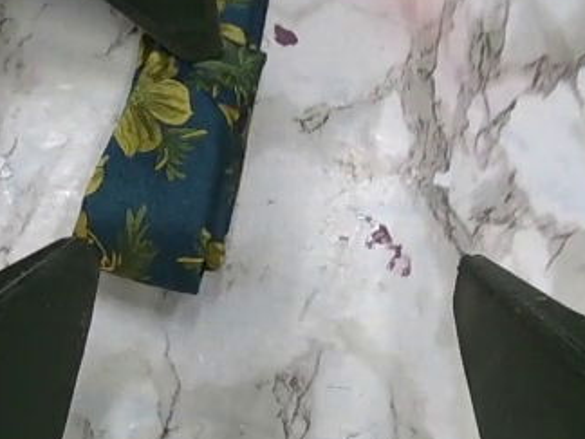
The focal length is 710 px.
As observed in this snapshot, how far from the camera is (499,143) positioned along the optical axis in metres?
0.262

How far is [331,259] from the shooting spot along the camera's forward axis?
0.234m

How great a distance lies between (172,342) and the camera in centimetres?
21.4

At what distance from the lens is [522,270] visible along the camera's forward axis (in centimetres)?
25.0

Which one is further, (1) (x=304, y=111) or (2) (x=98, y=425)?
(1) (x=304, y=111)

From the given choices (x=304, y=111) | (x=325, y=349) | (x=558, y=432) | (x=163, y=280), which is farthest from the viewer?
(x=304, y=111)

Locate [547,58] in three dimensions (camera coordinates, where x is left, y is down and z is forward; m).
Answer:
(-0.102, -0.064, 0.279)

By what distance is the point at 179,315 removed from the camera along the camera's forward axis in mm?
217

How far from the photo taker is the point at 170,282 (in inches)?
7.81

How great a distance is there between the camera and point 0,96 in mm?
222

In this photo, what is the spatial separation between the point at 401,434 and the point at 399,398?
0.036ft

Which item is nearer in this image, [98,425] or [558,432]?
[558,432]

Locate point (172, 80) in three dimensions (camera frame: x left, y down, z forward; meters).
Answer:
(0.037, -0.042, 0.214)

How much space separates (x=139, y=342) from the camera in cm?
21.2

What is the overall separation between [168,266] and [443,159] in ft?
0.366

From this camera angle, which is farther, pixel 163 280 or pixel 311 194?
pixel 311 194

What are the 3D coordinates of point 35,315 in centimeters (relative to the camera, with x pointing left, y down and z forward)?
(4.7, 1.8, 13.0)

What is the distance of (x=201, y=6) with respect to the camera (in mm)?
210

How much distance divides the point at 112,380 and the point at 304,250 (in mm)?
72

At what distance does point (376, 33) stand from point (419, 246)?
0.082m

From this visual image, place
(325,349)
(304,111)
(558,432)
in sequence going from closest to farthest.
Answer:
1. (558,432)
2. (325,349)
3. (304,111)

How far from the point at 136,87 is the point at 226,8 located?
0.041 m

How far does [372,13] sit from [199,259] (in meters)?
0.125
